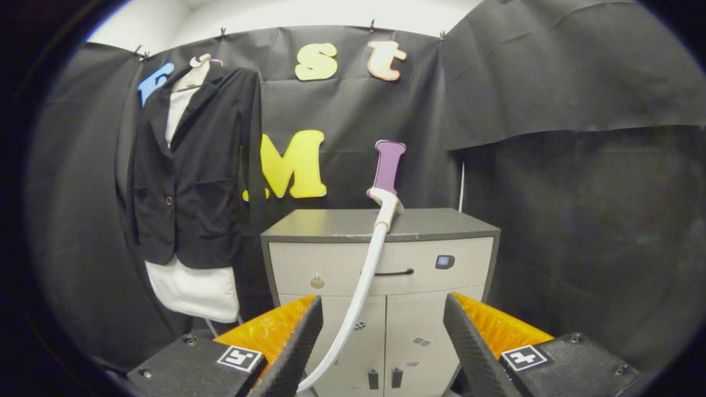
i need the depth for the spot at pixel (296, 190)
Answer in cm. 99.0 cm
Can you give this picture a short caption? Clothes hanging near a small cabinet
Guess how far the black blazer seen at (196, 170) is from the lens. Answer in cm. 50.9 cm
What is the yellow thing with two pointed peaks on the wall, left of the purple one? A letter M
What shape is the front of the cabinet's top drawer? Rectangular
